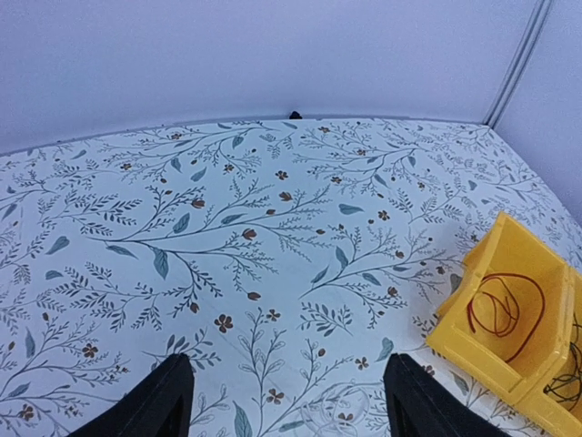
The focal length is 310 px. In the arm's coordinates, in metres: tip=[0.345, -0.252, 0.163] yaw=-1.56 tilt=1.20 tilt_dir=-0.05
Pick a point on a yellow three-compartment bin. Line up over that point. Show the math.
Yellow three-compartment bin: at (510, 249)
Going straight down, the gripper lands at: (256, 415)
Error right in the image ≈ 0.287 m
Error up in the image ≈ 0.152 m
Image right, in the arm's axes = (cos(yaw), sin(yaw)) = (cos(-1.56), sin(-1.56)) = (0.011, -1.000)
Image up, in the arm's axes = (-sin(yaw), cos(yaw)) = (1.000, 0.011)
Move = error right × image right + error up × image up = 0.287 × (0.011, -1.000) + 0.152 × (1.000, 0.011) = (0.155, -0.285) m
Goal = tip + move = (0.345, -0.252) + (0.155, -0.285) = (0.500, -0.537) m
Length of the move = √(0.155² + (-0.285)²) = 0.324 m
Lined up before the move (within 0.02 m)? 0.324 ≥ 0.02, so no
